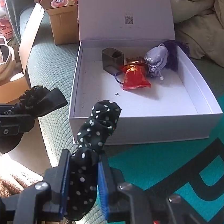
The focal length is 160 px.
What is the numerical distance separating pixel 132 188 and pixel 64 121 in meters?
0.221

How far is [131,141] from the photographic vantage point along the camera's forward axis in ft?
0.759

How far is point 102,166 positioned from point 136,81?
0.226 metres

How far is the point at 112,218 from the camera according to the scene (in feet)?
0.213

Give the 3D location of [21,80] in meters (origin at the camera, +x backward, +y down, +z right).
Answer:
(-0.527, -0.118, -0.327)

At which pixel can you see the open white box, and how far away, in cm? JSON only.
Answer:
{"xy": [139, 132], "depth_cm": 21.7}

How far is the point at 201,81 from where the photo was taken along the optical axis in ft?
0.856

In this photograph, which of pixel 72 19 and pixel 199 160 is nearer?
pixel 199 160

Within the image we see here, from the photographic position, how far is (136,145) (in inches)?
9.32

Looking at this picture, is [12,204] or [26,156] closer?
[12,204]

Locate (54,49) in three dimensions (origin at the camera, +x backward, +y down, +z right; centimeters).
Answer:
(-42.1, -18.1, -15.9)

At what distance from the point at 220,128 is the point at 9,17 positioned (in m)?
1.127

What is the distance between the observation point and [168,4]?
323mm

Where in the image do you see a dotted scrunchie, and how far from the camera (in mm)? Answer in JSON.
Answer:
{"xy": [96, 132], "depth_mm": 119}

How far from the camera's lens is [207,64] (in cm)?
40.5

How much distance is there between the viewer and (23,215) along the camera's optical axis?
0.049 meters

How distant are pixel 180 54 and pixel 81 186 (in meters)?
0.336

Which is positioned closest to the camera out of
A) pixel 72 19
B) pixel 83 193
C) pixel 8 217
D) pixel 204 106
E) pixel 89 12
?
pixel 8 217

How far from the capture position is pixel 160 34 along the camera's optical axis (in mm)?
342
